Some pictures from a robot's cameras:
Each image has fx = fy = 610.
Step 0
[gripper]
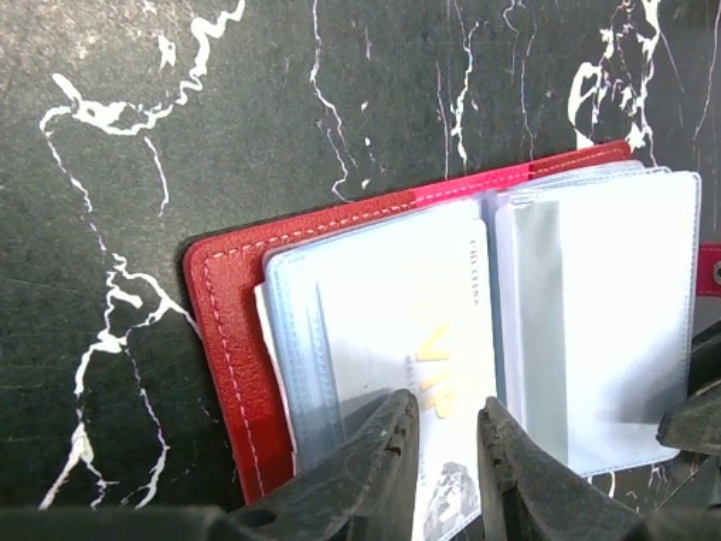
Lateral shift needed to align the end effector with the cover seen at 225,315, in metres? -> It comes to 0.042 m to the left.
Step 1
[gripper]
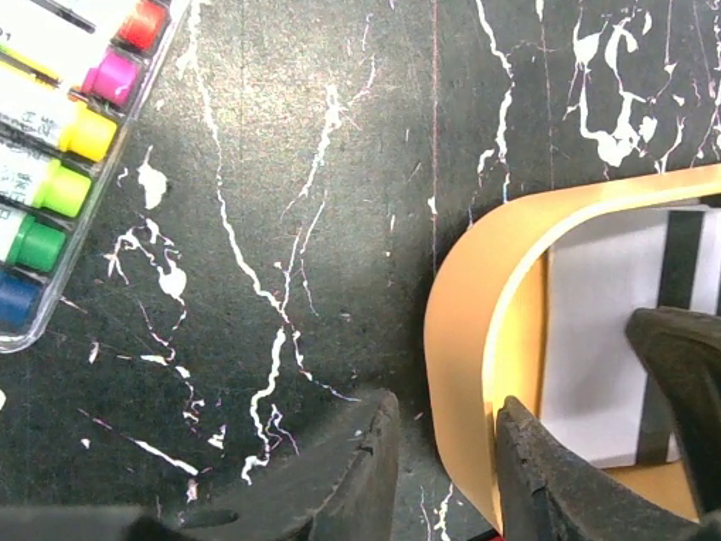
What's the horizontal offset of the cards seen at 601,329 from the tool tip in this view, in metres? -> 0.048 m to the right.
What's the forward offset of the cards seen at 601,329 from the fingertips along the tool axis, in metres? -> The cards seen at 601,329 is 0.042 m ahead.
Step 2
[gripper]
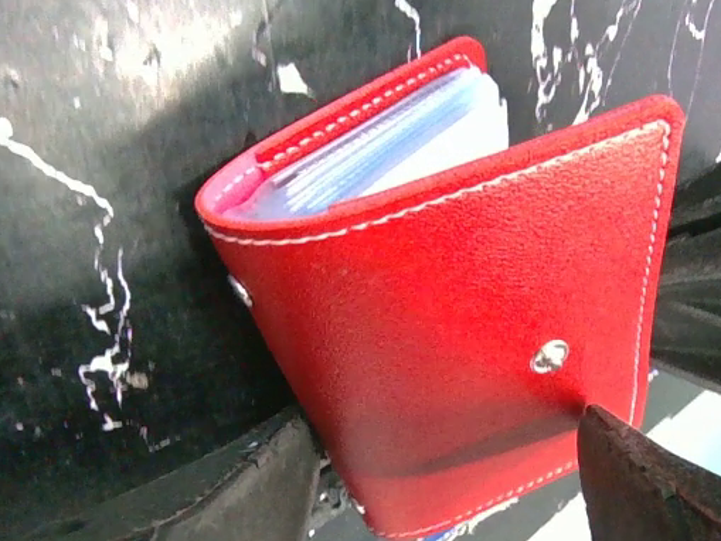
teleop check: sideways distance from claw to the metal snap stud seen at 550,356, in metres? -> Looks like 0.023 m to the right.
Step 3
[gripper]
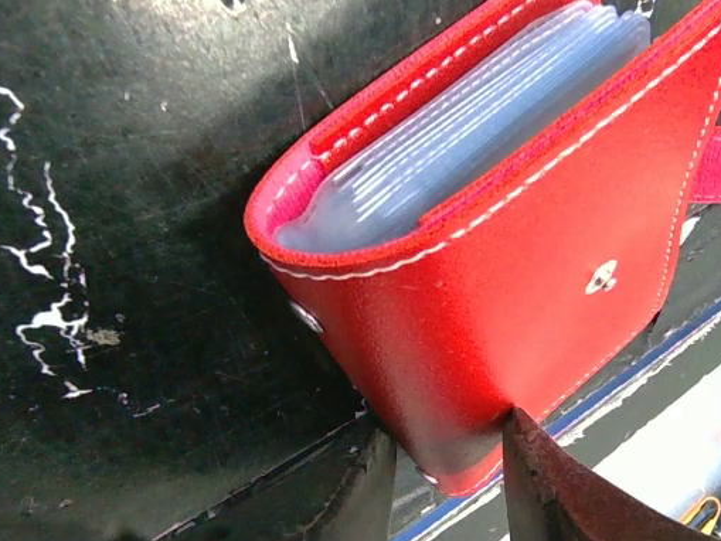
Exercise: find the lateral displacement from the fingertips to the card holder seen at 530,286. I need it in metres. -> It's 0.015 m to the right.
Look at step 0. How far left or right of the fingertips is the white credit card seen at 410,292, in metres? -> Maybe 0.008 m to the left.
